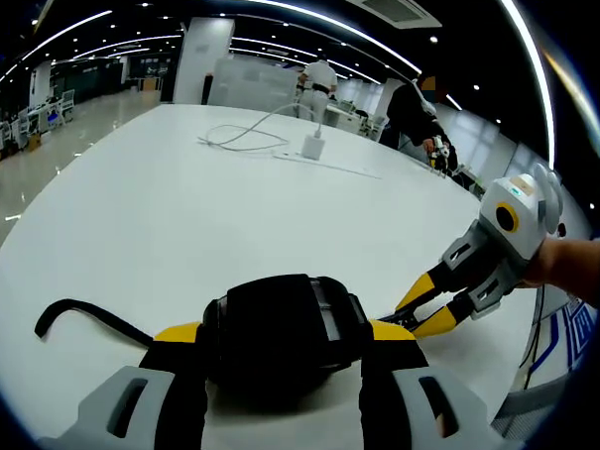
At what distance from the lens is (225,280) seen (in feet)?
0.559

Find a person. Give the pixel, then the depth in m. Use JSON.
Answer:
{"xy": [321, 83], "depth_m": 2.180}

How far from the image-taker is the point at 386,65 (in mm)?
4150

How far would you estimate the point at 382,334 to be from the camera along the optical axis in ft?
0.284

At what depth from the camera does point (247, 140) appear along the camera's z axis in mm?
479

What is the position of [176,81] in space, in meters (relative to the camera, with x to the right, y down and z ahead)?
(-2.429, -2.899, 2.920)

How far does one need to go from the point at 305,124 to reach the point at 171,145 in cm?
66.2

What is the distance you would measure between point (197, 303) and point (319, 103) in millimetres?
2692

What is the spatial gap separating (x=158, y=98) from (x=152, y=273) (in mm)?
5362

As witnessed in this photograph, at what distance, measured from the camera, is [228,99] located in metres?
0.859

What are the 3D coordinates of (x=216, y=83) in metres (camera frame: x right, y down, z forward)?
(-0.401, -0.702, 0.805)

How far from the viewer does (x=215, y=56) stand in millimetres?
2888

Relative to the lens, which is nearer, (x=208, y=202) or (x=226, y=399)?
(x=226, y=399)

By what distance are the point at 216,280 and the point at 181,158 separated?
10.60 inches

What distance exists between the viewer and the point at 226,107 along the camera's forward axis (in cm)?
81.0

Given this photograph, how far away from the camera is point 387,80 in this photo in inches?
196.37

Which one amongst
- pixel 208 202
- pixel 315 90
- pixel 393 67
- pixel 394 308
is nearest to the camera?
pixel 394 308

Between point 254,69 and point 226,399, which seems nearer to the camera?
point 226,399
